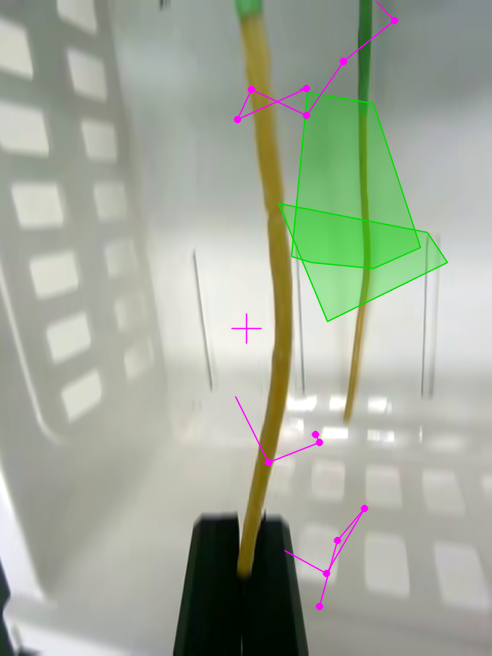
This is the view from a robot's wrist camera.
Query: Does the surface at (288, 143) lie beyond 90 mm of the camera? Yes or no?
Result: yes
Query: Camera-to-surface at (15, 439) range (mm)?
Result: 137 mm
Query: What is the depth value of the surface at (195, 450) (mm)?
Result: 222 mm
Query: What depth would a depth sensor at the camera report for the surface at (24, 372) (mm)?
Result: 140 mm
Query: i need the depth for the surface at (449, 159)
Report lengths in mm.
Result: 157 mm
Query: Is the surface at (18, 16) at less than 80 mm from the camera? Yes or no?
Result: no
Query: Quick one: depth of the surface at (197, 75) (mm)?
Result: 173 mm
